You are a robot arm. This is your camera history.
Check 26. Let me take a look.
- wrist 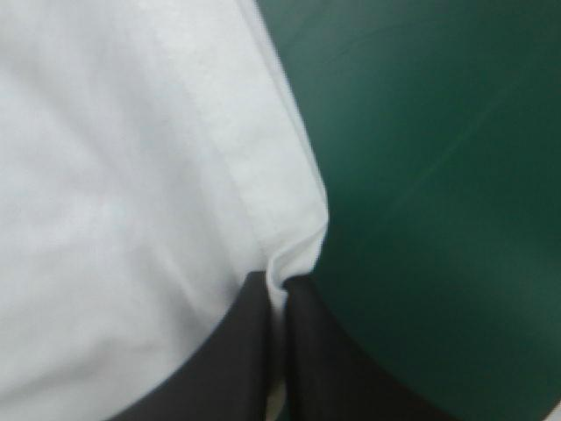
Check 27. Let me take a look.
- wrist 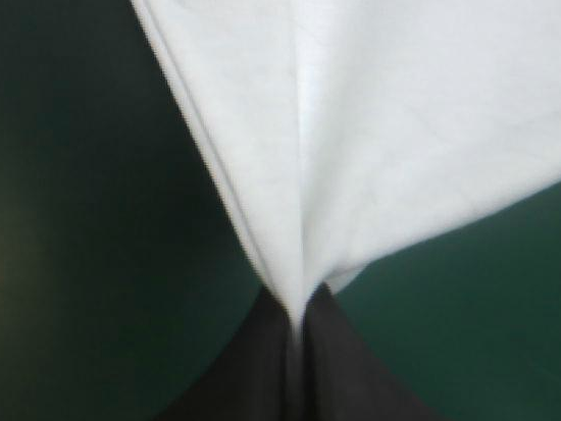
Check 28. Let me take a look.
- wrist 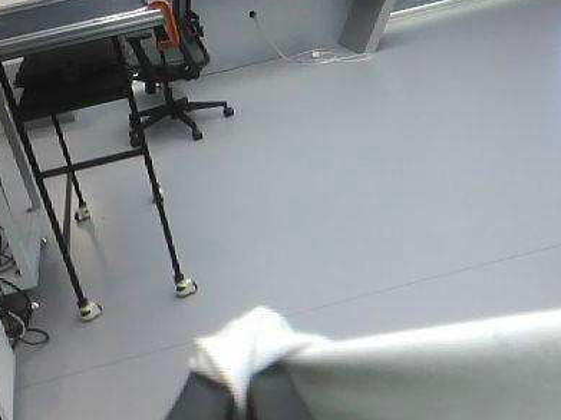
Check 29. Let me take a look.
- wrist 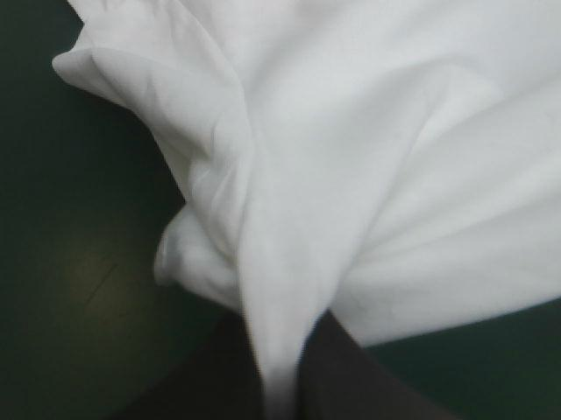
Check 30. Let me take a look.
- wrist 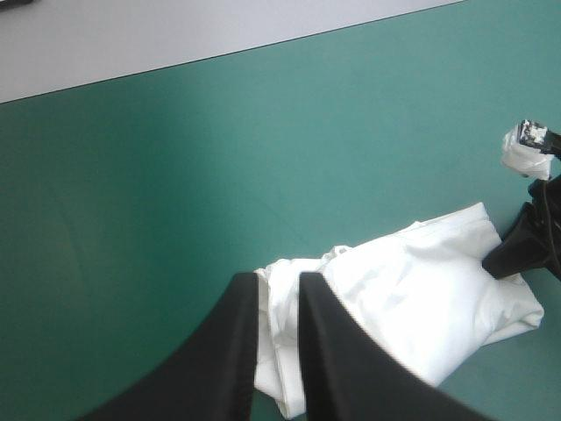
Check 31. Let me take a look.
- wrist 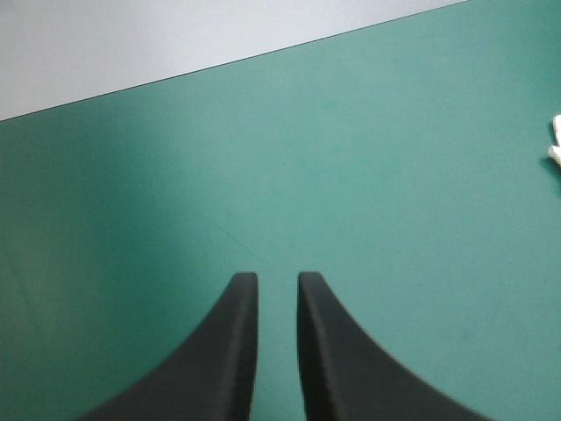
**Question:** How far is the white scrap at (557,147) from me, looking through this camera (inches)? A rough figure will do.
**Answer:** I'd estimate 22 inches.

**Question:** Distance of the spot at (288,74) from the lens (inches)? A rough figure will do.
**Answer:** Estimated at 25 inches.

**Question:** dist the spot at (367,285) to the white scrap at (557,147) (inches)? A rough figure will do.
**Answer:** Estimated: 12 inches.

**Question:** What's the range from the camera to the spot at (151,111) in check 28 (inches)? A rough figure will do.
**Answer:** It's 169 inches away.

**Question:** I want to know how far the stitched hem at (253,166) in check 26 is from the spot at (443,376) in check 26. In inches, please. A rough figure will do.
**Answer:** roughly 4 inches

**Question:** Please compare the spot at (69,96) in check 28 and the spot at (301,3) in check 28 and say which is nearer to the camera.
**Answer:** The spot at (69,96) in check 28 is closer to the camera.

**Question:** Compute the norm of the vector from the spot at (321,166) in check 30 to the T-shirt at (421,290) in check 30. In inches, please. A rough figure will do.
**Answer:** Roughly 7 inches in a straight line.

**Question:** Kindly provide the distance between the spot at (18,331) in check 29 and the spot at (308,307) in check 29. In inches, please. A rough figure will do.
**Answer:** Close to 8 inches.

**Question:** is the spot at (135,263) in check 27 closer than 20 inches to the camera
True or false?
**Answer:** True

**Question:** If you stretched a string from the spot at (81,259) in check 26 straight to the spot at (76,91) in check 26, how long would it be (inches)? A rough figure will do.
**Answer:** Looks like 2 inches.

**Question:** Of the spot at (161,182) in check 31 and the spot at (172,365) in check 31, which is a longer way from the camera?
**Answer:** the spot at (161,182) in check 31

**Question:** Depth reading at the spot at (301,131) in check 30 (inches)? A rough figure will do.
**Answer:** It's roughly 22 inches from the lens.

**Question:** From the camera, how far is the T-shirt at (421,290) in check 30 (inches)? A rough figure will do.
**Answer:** Maybe 18 inches.

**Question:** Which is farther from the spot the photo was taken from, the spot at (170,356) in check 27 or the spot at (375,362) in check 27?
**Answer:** It would be the spot at (170,356) in check 27.

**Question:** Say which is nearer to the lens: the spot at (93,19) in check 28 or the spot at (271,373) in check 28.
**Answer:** The spot at (271,373) in check 28 is nearer.

